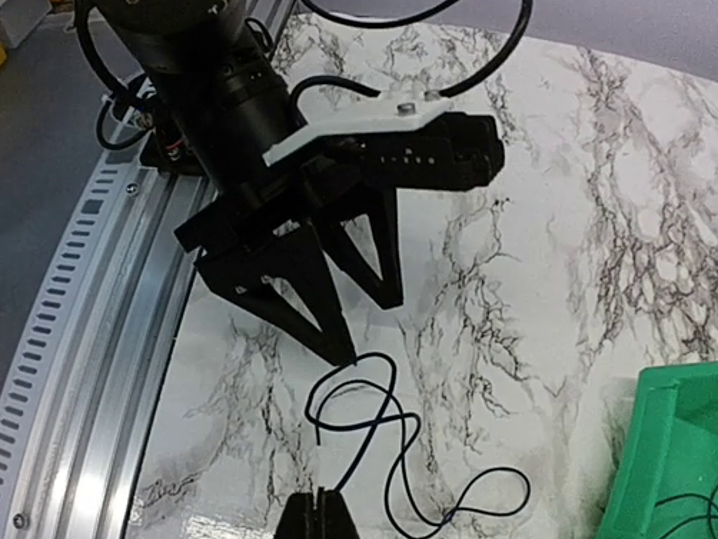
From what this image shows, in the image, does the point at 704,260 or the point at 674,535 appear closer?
the point at 674,535

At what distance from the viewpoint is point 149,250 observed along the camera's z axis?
350 millimetres

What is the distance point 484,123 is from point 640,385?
21.0 cm

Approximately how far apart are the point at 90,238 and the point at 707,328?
49.7 cm

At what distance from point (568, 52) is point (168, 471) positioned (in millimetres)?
556

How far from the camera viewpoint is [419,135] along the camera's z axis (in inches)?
6.85

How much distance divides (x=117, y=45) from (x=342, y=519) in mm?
585

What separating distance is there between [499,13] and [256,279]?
0.51 m

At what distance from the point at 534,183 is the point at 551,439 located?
0.20 metres

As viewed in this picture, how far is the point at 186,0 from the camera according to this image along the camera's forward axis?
0.452 ft

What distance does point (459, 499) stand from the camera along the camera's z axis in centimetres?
26.8

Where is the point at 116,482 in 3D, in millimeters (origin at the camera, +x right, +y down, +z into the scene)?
(-150, 136, 265)

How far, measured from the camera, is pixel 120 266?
343mm

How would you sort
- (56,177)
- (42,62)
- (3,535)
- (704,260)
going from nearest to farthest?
(3,535) → (704,260) → (56,177) → (42,62)

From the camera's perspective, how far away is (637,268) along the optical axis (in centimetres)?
34.9

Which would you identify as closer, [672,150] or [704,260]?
[704,260]

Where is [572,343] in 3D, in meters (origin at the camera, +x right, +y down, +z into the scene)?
(0.148, 0.051, 0.318)

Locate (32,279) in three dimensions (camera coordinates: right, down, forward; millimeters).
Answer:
(-261, 9, 336)

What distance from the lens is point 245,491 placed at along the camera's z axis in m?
0.27

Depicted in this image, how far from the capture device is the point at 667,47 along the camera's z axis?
53.0 centimetres

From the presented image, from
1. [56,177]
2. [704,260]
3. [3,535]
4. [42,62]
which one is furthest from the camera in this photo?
[42,62]

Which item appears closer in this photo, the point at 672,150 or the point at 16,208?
the point at 16,208

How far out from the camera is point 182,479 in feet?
0.88
